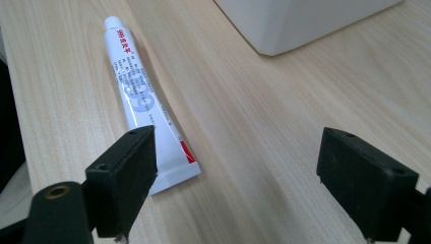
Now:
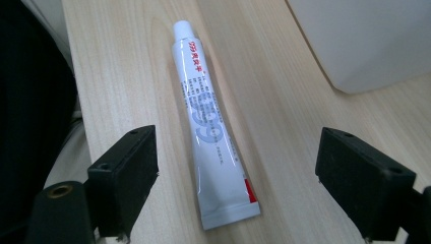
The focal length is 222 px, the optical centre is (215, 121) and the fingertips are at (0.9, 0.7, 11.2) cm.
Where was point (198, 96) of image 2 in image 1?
[128, 73]
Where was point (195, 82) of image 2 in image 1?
[124, 62]
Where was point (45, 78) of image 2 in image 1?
out of view
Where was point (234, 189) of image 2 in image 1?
[171, 152]
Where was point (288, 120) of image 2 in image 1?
[222, 88]
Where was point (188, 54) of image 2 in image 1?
[117, 40]
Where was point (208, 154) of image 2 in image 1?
[142, 121]
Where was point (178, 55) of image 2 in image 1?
[107, 42]
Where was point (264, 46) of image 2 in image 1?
[194, 31]
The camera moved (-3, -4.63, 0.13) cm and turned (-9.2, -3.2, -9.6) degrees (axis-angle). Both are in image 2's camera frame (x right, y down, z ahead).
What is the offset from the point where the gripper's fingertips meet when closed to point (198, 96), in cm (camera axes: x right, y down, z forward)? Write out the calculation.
Match in image 1: (128, 73)
Lens distortion: small
With the camera's turn undone = (128, 73) rotated by (9.2, 3.2, 9.6) degrees = (150, 22)
Disparity in y = 22 − 96 = -74 px
Pixels from centre = 22 − 121 = -99 px
Depth = (focal length × move down − pixels from centre × move ahead) ÷ disparity = (222 × (-4.63) − (-99) × 0.13) ÷ (-74) = (-1027.86 − (-12.87)) ÷ (-74) = -1014.99 ÷ (-74) = 13.7 cm
Right of the camera = (x − centre x) × depth ÷ focal length = (198 − 215) × 13.7 ÷ 222 = -1.0 cm
Down from the camera = (y − centre y) × depth ÷ focal length = (96 − 121) × 13.7 ÷ 222 = -1.5 cm
From the fingertips = (right, down, depth) − fingertips = (-1.0, -1.5, 13.7) − (0.9, 0.7, 11.2) = (-1.9, -2.2, 2.5) cm
Would the fingertips close on that exact spot? no
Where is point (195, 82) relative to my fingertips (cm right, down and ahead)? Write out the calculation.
Match in image 1: (124, 62)
Lens distortion: small
With the camera's turn undone = (124, 62) rotated by (9.2, 3.2, 9.6) degrees = (147, 9)
Disparity in y = 9 − 82 = -73 px
Pixels from centre = 9 − 121 = -112 px
Depth = (focal length × move down − pixels from centre × move ahead) ÷ disparity = (222 × (-4.63) − (-112) × 0.13) ÷ (-73) = (-1027.86 − (-14.56)) ÷ (-73) = -1013.3 ÷ (-73) = 13.9 cm
Right of the camera = (x − centre x) × depth ÷ focal length = (195 − 215) × 13.9 ÷ 222 = -1.3 cm
Down from the camera = (y − centre y) × depth ÷ focal length = (82 − 121) × 13.9 ÷ 222 = -2.4 cm
From the fingertips = (right, down, depth) − fingertips = (-1.3, -2.4, 13.9) − (0.9, 0.7, 11.2) = (-2.2, -3.1, 2.7) cm
Would the fingertips close on that exact spot? no
